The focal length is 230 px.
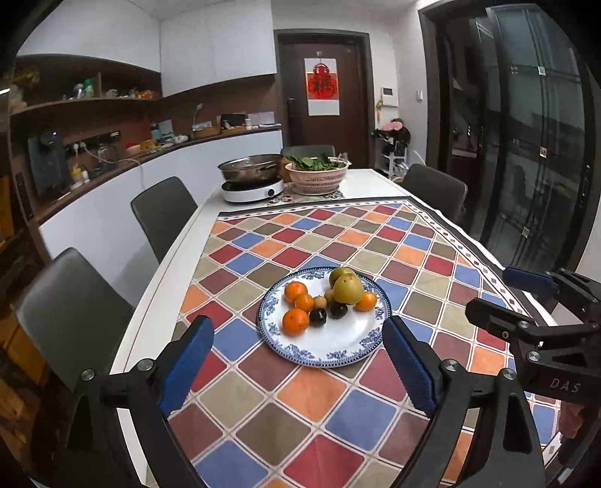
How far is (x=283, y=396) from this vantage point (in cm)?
25.9

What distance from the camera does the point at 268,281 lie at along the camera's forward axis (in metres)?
0.461

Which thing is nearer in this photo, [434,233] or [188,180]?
[434,233]

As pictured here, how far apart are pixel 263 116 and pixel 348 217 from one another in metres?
1.738

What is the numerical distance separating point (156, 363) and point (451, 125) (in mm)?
2261

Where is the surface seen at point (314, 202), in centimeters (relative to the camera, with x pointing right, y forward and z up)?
(5.8, 81.3, 19.0)

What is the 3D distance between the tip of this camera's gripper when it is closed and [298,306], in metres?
0.234

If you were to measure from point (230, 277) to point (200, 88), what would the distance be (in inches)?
75.92

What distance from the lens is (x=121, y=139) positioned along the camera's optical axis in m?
1.286

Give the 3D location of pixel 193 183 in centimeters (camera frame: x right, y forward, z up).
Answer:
(-95.2, 187.9, 65.0)

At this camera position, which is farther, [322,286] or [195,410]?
[322,286]

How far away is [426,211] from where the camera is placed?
707 millimetres

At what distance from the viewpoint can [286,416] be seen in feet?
0.769

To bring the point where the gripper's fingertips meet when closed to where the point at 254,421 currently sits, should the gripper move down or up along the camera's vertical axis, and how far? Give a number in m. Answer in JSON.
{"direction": "down", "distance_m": 0.171}

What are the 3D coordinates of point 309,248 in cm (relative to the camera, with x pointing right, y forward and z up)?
(2.7, 55.4, 1.7)

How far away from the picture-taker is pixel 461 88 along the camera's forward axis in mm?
1544

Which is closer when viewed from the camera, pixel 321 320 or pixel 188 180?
pixel 321 320

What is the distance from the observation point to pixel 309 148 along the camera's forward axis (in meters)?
1.386

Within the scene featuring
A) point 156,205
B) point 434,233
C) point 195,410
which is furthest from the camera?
point 156,205

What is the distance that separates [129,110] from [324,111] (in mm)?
1920

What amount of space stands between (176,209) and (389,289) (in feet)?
2.899

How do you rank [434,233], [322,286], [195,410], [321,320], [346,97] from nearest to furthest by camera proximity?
[195,410]
[321,320]
[322,286]
[434,233]
[346,97]

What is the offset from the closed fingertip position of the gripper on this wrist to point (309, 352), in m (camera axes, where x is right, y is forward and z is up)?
(0.017, 0.175, -0.102)

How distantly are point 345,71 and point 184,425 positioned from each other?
2.788 meters

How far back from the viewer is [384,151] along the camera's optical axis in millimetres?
2004

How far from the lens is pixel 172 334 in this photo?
1.141 feet

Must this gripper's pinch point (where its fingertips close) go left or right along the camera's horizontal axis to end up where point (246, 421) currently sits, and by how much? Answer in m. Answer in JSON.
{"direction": "left", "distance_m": 0.064}
